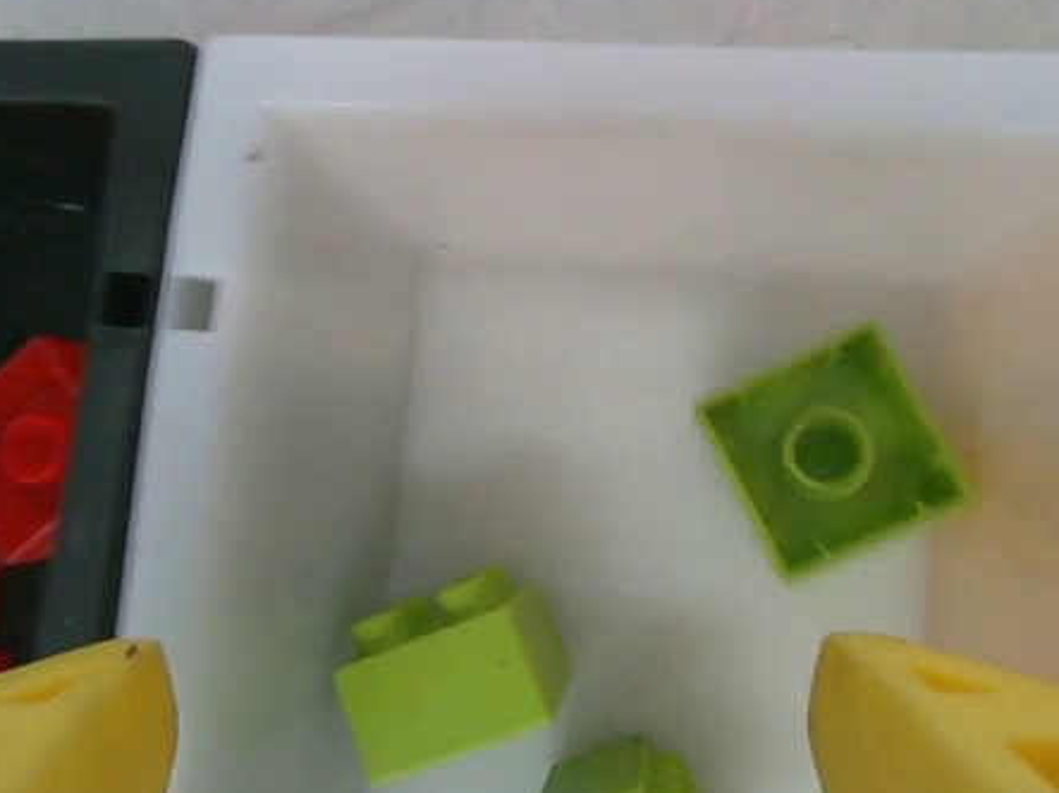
### What's the length of the vector from the lime green lego @ [462, 669] to the white bin @ [467, 268] (inches)? A rough figure will do.
3

### Looking at the lime green lego @ [462, 669], how wide is it (inches)? A rough figure will do.
1

